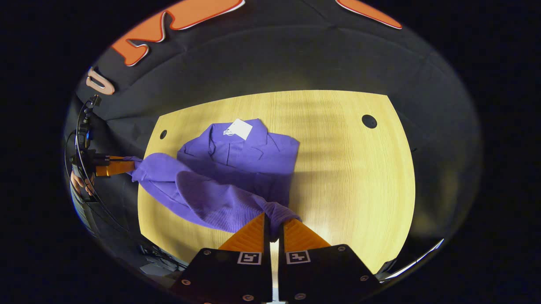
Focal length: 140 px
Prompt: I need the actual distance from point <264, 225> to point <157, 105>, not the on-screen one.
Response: Around 693 mm

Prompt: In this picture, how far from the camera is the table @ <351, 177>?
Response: Around 324 mm

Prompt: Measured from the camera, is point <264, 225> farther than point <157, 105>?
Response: No

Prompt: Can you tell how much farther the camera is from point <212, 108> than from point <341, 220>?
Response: Around 237 mm

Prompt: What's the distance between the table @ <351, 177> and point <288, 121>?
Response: Around 258 mm

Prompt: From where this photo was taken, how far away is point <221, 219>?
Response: Around 141 mm

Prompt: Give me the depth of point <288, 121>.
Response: Around 426 mm

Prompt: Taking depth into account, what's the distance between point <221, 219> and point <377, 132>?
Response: Around 482 mm

